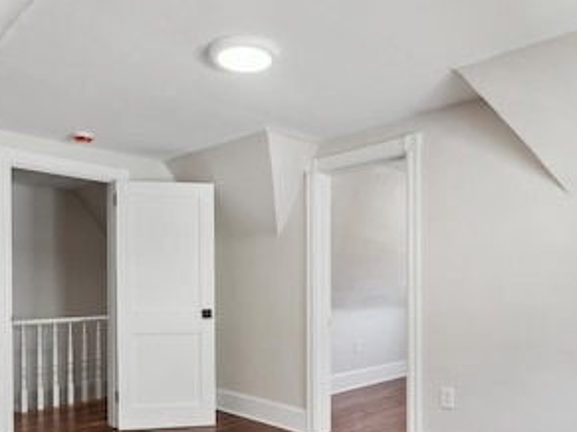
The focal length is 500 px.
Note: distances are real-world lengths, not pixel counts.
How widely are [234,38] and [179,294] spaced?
7.87ft

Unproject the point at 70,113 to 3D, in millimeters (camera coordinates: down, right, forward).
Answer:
(-601, -1343, 3205)

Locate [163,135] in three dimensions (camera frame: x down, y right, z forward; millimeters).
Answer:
(-545, -897, 3715)

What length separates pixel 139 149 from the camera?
13.5 ft

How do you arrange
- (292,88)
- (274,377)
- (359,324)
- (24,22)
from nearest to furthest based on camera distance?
(24,22)
(292,88)
(274,377)
(359,324)

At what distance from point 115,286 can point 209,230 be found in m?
0.87

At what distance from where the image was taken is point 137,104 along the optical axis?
304 cm

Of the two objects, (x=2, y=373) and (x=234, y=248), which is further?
(x=234, y=248)

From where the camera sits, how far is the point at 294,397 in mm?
3839

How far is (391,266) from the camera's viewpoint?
5.59m

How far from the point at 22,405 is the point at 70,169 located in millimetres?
2287

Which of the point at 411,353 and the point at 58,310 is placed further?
the point at 58,310

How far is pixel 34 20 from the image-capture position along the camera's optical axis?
6.86 feet

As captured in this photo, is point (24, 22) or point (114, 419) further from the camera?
point (114, 419)

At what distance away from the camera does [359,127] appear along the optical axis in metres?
3.59

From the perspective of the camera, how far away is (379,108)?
317 cm

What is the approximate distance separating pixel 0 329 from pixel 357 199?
3.24 m

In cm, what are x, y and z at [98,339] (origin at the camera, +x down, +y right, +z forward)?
(130, -196, 504)

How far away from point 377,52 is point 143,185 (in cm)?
236

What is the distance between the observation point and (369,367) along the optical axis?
552cm

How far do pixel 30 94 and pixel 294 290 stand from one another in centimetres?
220

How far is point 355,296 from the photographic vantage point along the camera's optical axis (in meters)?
5.36

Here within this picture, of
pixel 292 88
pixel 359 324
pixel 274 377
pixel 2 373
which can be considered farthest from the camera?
pixel 359 324
